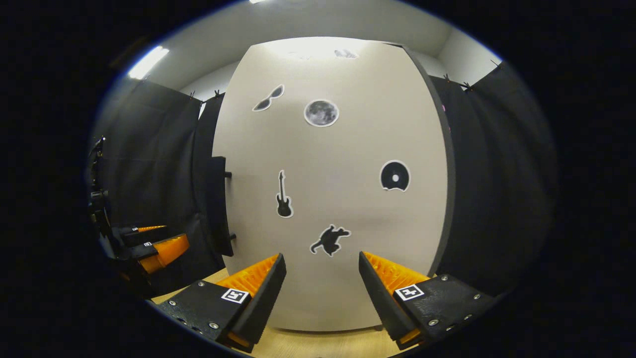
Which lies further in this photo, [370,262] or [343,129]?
[343,129]

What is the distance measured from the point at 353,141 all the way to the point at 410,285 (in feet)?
0.602

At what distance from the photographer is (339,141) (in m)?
0.195

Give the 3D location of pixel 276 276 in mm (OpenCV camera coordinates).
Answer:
(-38, 94, 114)

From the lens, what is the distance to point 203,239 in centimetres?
54.5

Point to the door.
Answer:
(338,199)

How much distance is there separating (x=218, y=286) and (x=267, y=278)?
0.042m

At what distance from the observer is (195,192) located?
545 mm

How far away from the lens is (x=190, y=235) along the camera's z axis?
526mm

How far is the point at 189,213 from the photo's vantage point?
0.529m

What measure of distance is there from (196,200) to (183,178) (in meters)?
0.145

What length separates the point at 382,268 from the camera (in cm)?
10.8

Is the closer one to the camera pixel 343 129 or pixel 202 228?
pixel 343 129

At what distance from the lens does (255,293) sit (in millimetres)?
73

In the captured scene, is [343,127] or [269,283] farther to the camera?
[343,127]

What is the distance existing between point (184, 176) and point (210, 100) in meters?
0.476

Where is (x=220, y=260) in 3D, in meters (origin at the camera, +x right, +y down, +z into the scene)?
(-0.480, 0.426, 0.569)

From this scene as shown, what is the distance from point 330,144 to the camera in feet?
0.643
